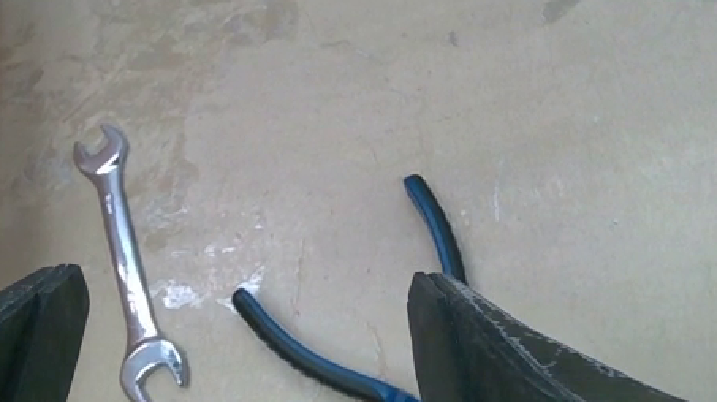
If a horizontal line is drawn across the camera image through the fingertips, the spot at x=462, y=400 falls below it.
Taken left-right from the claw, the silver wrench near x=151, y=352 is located 6.0 cm left.
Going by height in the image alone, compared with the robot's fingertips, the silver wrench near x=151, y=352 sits lower.
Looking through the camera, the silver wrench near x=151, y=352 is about 35.8 cm away.
